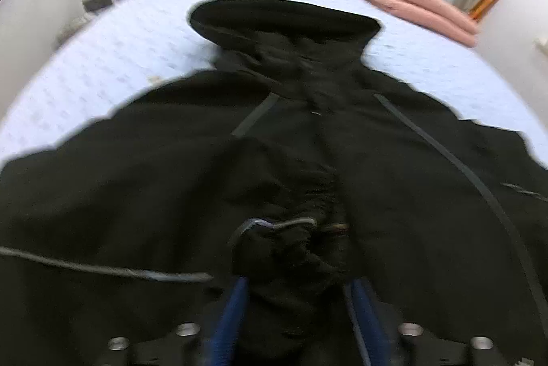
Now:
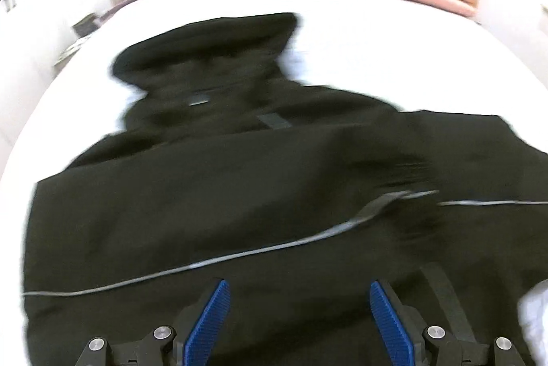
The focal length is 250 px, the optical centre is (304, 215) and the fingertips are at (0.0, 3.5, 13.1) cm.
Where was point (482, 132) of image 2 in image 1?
[511, 144]
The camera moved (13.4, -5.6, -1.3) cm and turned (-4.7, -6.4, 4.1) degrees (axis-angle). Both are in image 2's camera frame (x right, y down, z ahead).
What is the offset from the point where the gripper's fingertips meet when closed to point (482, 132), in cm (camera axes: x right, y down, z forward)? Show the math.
Match in image 1: (511, 144)
Lens distortion: too large to triangulate
Depth ≈ 22.6 cm
Right of the camera ≈ 21.0 cm
Down from the camera ≈ -9.7 cm
Offset = (right, down, depth) - fingertips = (21.0, -9.7, 22.6) - (0.0, 3.5, 13.1) = (21.0, -13.2, 9.5) cm
Between the fingers? no
